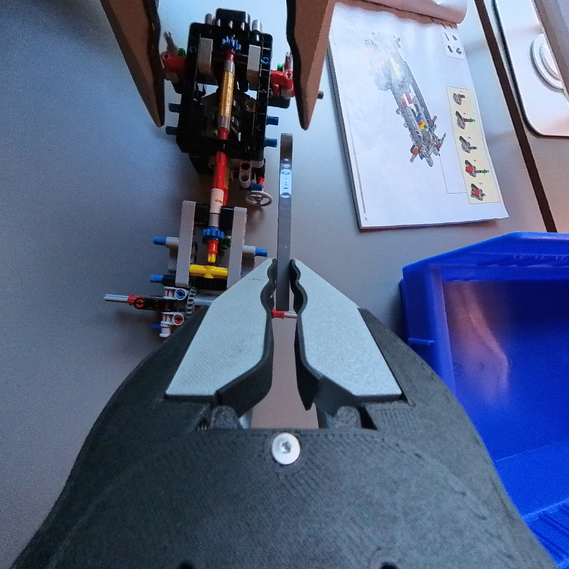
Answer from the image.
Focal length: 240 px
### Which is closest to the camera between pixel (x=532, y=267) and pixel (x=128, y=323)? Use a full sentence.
Of the two, pixel (x=532, y=267) and pixel (x=128, y=323), the one nearest the camera is pixel (x=128, y=323).

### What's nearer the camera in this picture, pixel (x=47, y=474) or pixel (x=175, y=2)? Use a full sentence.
Between pixel (x=175, y=2) and pixel (x=47, y=474), the nearer to the camera turns out to be pixel (x=47, y=474).

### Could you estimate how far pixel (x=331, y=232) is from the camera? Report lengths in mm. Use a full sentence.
From the viewpoint of this photo, pixel (x=331, y=232) is 226 millimetres away.

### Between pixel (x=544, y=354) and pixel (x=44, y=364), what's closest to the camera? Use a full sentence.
Between pixel (x=544, y=354) and pixel (x=44, y=364), the one more in the foreground is pixel (x=44, y=364).

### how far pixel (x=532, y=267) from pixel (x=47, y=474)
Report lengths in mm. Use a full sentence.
The real-world distance between pixel (x=532, y=267) and pixel (x=47, y=474) is approximately 404 millimetres.

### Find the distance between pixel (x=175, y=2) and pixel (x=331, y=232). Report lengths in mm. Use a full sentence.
The distance from pixel (x=175, y=2) to pixel (x=331, y=232) is 246 millimetres.

